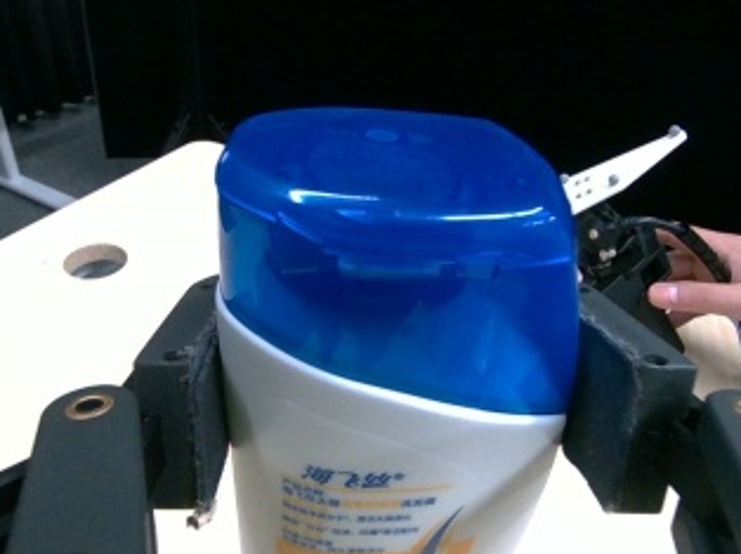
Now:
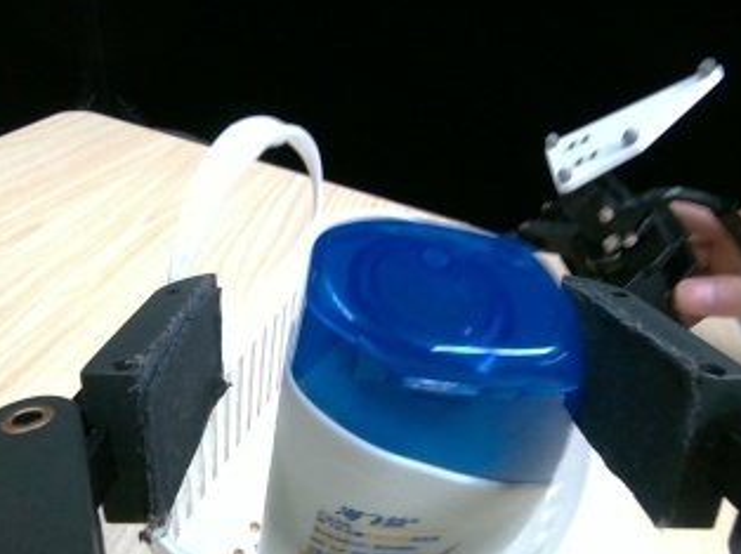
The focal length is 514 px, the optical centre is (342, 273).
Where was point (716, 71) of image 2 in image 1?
[680, 134]
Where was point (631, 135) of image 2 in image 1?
[613, 179]
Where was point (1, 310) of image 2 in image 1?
[170, 287]
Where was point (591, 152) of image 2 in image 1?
[586, 189]
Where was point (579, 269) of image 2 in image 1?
[584, 274]
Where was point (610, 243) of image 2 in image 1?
[603, 254]
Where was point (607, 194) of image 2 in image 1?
[598, 219]
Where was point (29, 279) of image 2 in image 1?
[185, 268]
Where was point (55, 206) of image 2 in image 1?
[195, 216]
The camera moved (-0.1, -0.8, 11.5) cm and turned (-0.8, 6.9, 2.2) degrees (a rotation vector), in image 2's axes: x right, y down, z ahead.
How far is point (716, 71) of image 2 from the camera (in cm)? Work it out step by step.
Same point in image 1: (680, 134)
Lens distortion: small
Corrected for the turn = (680, 134) rotated by (0.8, -6.9, -2.2) degrees = (593, 125)
Parallax in x = 593 - 716 = -123 px
Pixels from centre = 593 - 342 = 251 px
Depth = (focal length * move right - pixels from centre * move ahead) / parallax = (514 * (-0.1) - 251 * 11.5) / (-123) = (-51.4 - 2886.5) / (-123) = -2937.9 / (-123) = 23.9 cm
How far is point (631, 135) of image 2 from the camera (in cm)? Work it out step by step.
Same point in image 1: (613, 179)
Lens distortion: small
Corrected for the turn = (613, 179) rotated by (0.8, -6.9, -2.2) degrees = (535, 168)
Parallax in x = 535 - 631 = -96 px
Pixels from centre = 535 - 342 = 193 px
Depth = (focal length * move right - pixels from centre * move ahead) / parallax = (514 * (-0.1) - 193 * 11.5) / (-96) = (-51.4 - 2219.5) / (-96) = -2270.9 / (-96) = 23.7 cm
